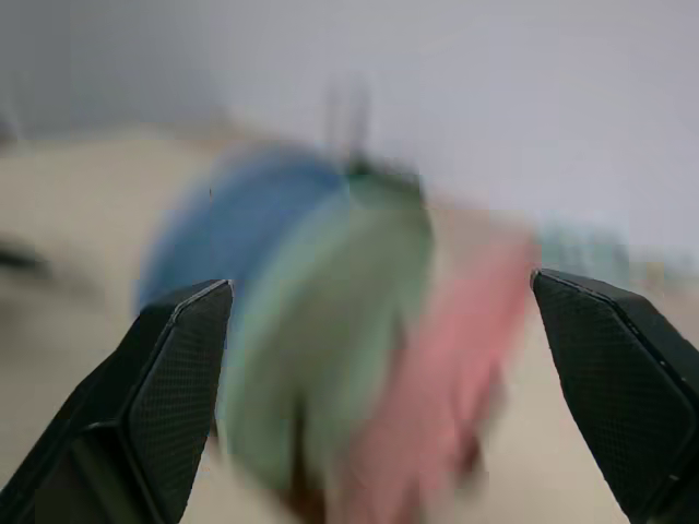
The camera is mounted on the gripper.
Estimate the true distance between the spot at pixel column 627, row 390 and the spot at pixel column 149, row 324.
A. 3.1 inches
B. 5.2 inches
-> A
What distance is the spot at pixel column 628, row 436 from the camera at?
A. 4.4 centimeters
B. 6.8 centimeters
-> B
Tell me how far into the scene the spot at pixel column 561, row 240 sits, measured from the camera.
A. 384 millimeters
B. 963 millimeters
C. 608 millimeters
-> C
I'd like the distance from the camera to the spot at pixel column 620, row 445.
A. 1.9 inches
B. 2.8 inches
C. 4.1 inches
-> B
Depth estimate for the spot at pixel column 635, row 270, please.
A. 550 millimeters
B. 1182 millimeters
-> A
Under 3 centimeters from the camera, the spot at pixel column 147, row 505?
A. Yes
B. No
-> B
